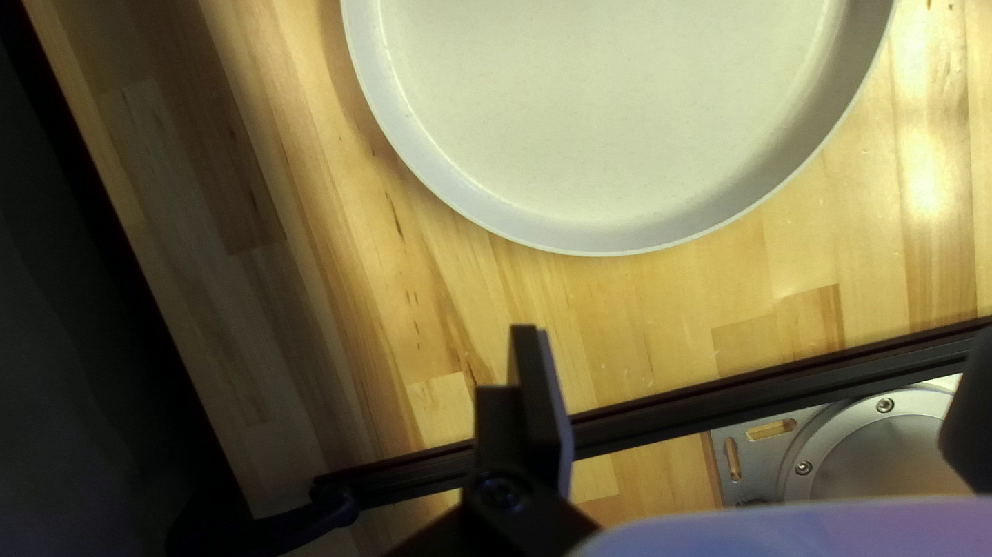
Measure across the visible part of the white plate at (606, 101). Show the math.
Actual size ≈ 22.5 cm
Edges: (373, 111), (845, 111)
Apparent size = 845 - 373 = 472 px
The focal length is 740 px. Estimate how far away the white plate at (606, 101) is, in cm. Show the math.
Distance from the camera = focal length * actual size / apparent size = 740 * 22.5 / 472 = 35.3 cm
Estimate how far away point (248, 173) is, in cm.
38.4
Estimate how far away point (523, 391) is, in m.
0.120
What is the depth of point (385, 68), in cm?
35.4
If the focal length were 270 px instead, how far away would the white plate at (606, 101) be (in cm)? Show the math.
Distance from the camera = focal length * actual size / apparent size = 270 * 22.5 / 472 = 12.9 cm
